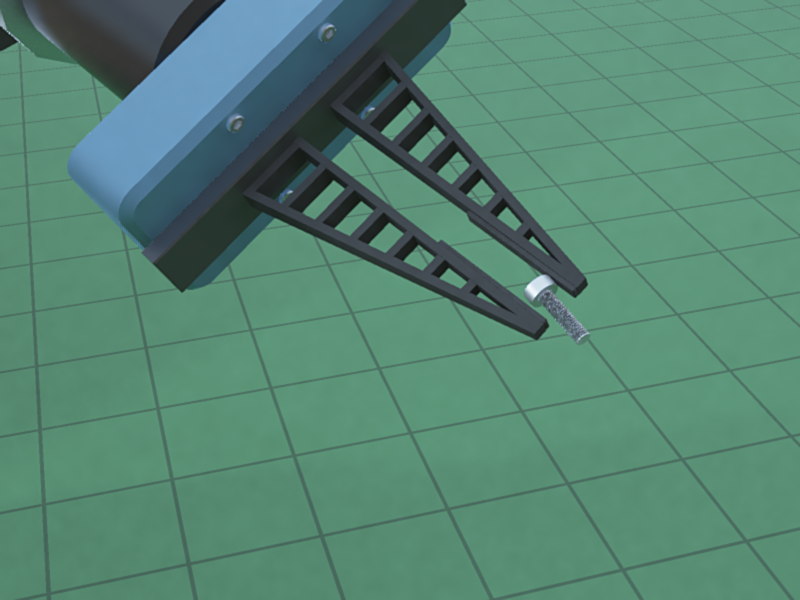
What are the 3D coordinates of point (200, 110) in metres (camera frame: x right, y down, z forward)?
(-0.051, -0.048, 0.302)

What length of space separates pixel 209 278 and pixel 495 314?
94mm

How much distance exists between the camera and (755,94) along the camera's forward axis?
32.93 inches

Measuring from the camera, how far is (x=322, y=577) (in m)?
0.441

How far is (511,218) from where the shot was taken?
0.683 metres

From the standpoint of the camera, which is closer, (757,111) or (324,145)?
(324,145)

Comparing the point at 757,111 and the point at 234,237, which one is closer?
the point at 234,237

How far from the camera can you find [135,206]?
29.8cm

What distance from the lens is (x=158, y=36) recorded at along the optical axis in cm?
31.7

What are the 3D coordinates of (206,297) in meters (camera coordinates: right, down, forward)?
(-0.100, -0.001, 0.614)

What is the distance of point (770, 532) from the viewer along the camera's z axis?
0.457m

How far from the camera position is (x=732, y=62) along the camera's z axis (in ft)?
2.925

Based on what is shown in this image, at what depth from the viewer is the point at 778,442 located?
1.653ft

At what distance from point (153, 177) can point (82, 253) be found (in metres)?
0.376

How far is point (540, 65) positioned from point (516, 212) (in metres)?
0.626

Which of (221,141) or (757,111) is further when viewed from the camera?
(757,111)

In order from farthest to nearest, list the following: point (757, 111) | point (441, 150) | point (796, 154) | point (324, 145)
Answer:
1. point (757, 111)
2. point (796, 154)
3. point (324, 145)
4. point (441, 150)

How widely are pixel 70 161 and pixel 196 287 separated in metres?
0.050

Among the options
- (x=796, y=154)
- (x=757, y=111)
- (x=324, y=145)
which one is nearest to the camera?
(x=324, y=145)

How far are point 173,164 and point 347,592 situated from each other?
0.199 m

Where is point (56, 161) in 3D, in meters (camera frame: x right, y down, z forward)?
(-0.220, -0.089, 0.762)

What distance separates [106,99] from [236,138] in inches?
22.66

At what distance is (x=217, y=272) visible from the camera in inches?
13.26
